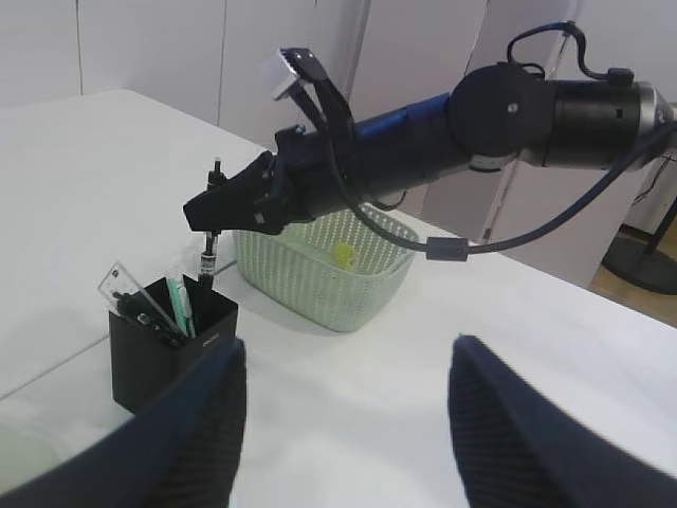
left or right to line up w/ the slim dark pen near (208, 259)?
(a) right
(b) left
b

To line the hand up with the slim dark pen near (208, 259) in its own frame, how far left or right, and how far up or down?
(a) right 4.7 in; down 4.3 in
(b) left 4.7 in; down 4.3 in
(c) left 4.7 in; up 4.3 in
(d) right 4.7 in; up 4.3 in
b

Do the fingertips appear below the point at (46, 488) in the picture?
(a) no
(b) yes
a

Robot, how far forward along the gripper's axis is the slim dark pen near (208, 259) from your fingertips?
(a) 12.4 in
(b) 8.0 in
a

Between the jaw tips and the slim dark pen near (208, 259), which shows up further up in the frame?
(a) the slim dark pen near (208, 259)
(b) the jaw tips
a

